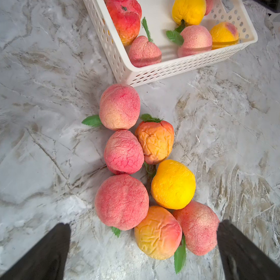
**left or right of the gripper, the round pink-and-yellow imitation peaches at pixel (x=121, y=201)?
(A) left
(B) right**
(A)

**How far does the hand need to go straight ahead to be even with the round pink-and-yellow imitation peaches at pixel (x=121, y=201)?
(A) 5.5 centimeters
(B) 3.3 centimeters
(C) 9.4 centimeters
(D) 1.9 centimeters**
(C)

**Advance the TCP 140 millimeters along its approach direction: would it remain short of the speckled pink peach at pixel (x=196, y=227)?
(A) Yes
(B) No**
(B)

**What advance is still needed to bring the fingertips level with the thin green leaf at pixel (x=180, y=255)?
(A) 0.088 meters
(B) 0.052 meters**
(A)

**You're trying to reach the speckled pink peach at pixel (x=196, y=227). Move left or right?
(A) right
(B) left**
(A)

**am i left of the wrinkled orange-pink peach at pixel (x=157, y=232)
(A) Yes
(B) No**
(A)

